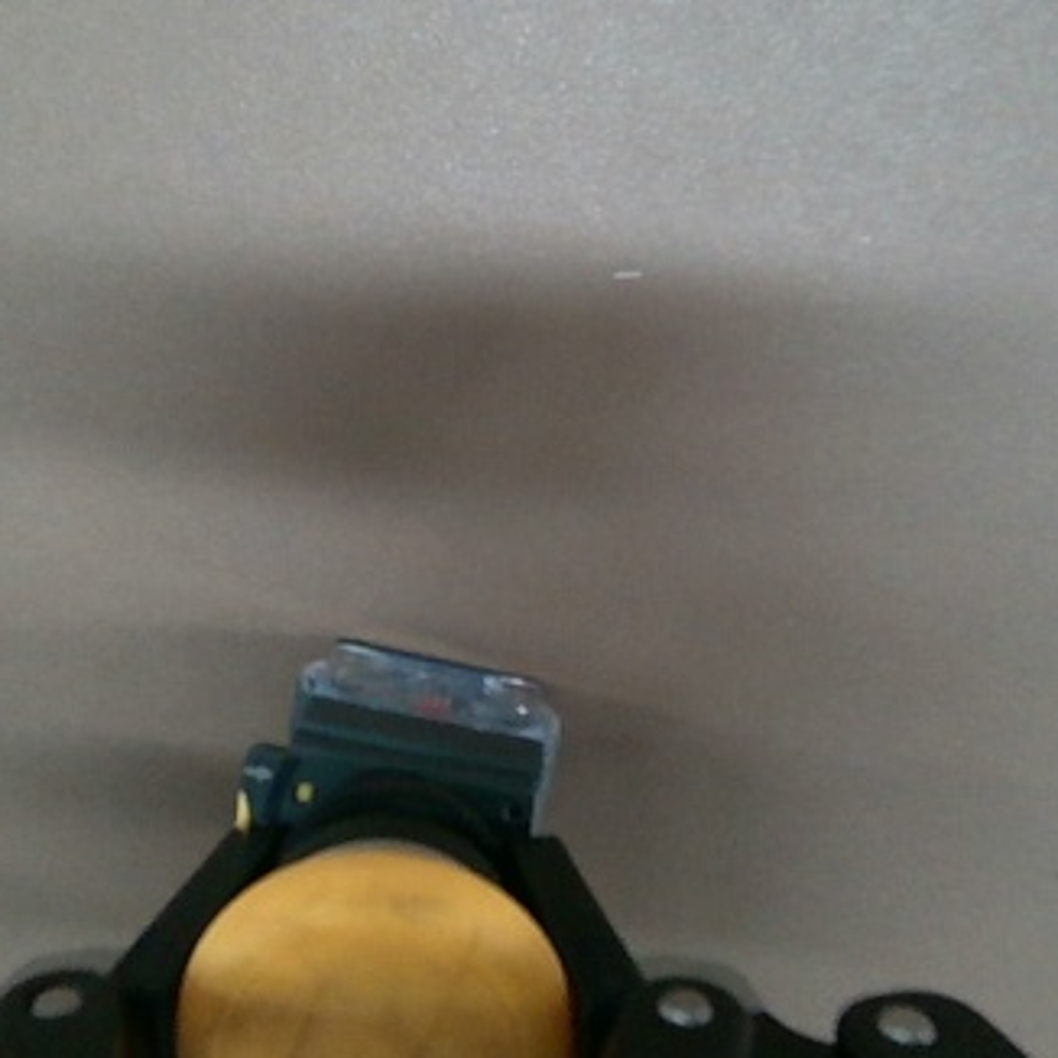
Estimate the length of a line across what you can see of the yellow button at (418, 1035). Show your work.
Real span ≈ 3.7 cm
Endpoints: (180, 1035), (569, 1035)
Span in the image = 569 - 180 = 389 px
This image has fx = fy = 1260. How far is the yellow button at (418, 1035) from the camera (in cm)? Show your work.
Distance from the camera = focal length · real span / span in the image = 1260 · 3.7 / 389 = 12.0 cm
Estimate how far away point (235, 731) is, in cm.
19.4
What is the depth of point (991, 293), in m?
0.17
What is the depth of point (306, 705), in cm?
16.7
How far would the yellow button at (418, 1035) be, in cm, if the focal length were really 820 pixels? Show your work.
Distance from the camera = focal length · real span / span in the image = 820 · 3.7 / 389 = 7.8 cm
